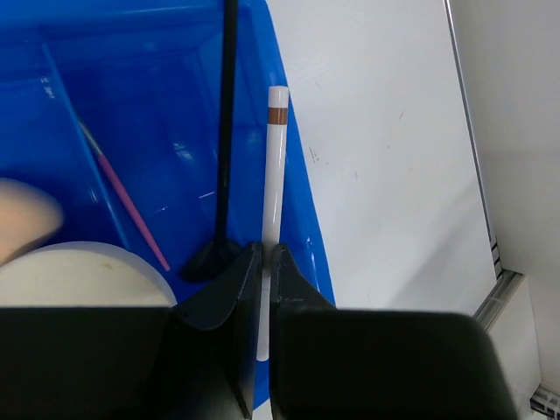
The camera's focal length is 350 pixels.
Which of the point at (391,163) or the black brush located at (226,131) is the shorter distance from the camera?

black brush located at (226,131)

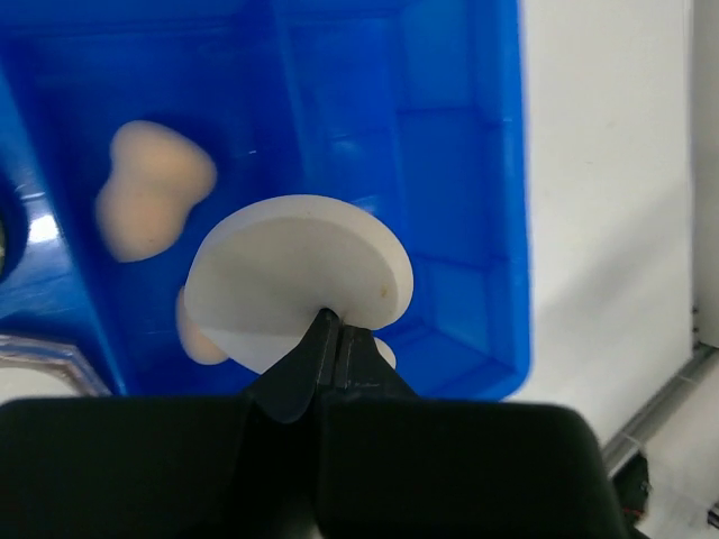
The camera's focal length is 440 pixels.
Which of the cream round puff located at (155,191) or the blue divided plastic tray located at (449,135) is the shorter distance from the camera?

cream round puff

